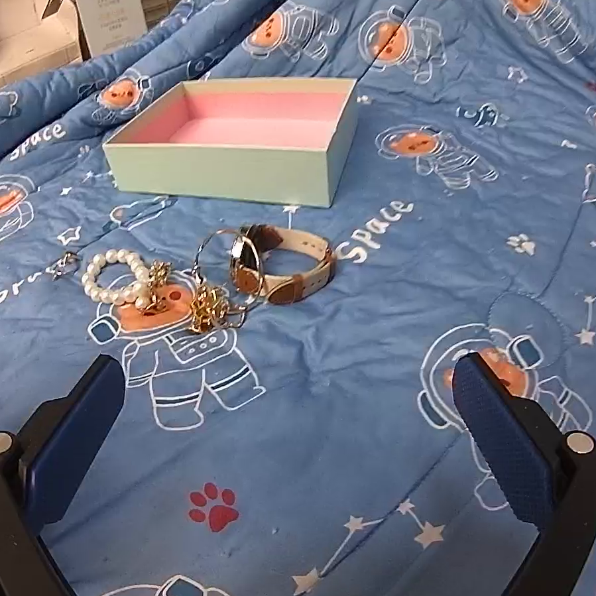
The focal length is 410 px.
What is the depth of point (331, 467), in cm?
15.5
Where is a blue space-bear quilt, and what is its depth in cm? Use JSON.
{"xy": [575, 192], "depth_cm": 27.5}
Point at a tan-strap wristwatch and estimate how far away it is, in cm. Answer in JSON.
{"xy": [277, 288], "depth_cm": 22.6}
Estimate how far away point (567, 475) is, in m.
0.054
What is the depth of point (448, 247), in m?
0.254
